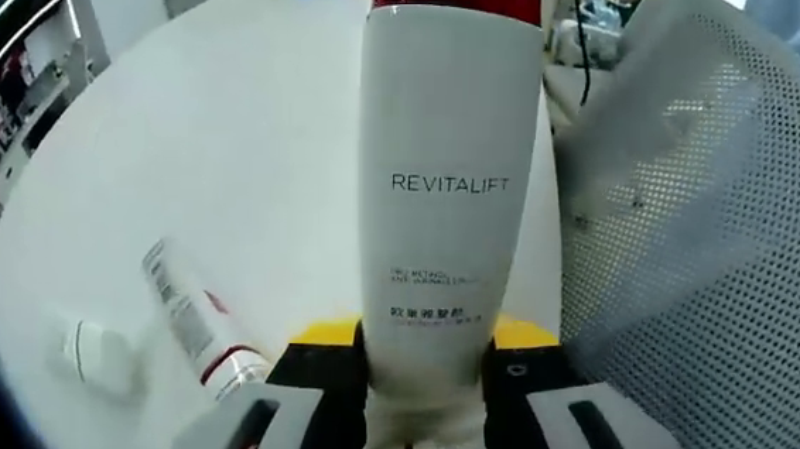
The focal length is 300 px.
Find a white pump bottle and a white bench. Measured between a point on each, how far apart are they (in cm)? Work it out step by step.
White pump bottle: at (448, 164), depth ≈ 5.7 cm
White bench: at (197, 143), depth ≈ 20.1 cm
Offset across the image ≈ 20.6 cm
Depth offset = 20.1 - 5.7 = 14.4 cm
Distance = √(offset across the image² + depth offset²) = √(20.6² + 14.4²) = 25.1 cm
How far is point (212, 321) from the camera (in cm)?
9.2
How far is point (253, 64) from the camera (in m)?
0.29
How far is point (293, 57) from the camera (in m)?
0.30
